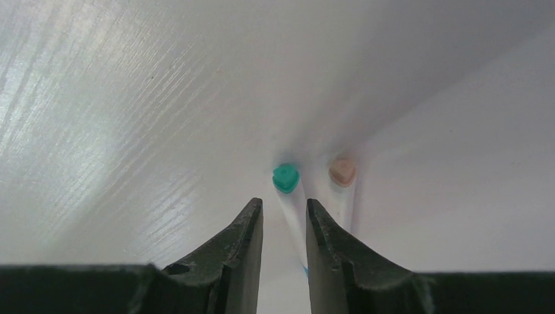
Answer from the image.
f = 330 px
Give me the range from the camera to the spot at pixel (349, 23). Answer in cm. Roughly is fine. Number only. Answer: 11
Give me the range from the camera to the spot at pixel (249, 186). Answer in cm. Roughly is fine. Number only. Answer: 16
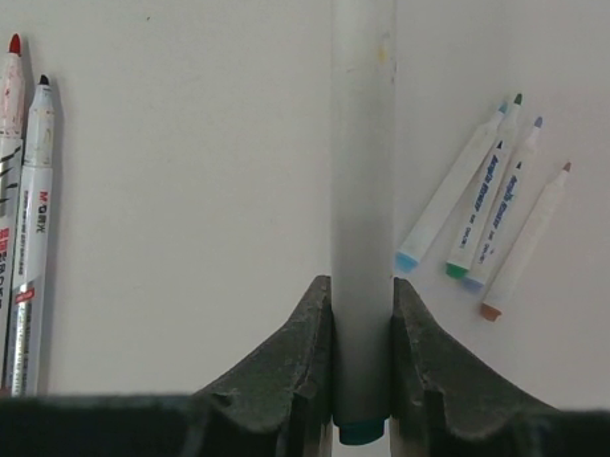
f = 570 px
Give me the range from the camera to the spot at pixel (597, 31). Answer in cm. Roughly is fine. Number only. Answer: 34
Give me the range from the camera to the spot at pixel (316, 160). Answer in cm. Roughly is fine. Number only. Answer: 27
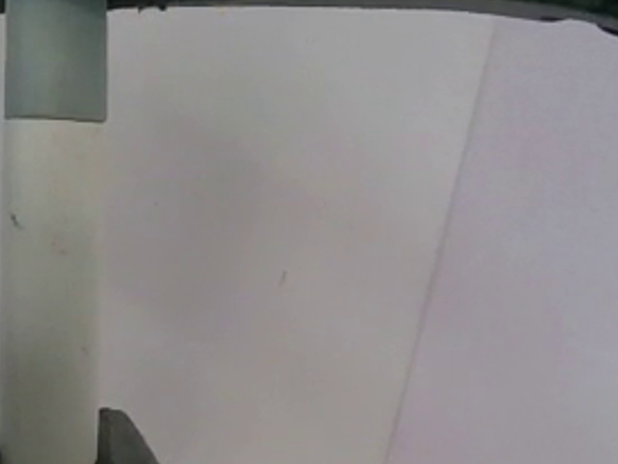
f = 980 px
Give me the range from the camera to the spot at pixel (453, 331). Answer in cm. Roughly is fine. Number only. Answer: 67
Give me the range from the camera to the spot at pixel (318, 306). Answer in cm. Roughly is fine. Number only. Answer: 56
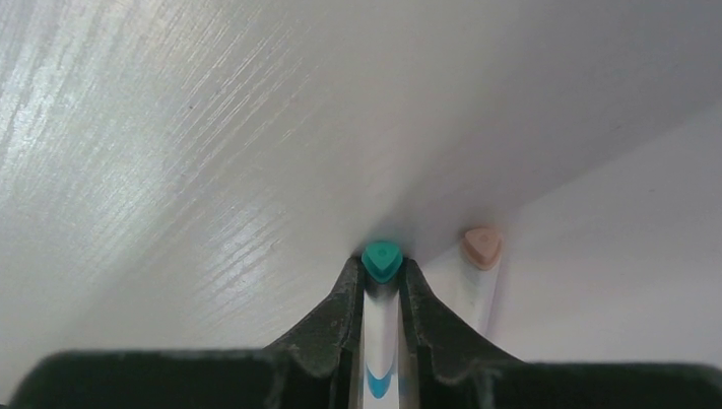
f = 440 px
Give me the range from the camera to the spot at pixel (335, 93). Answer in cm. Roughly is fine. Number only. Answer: 10
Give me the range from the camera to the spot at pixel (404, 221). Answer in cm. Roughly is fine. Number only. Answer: 13
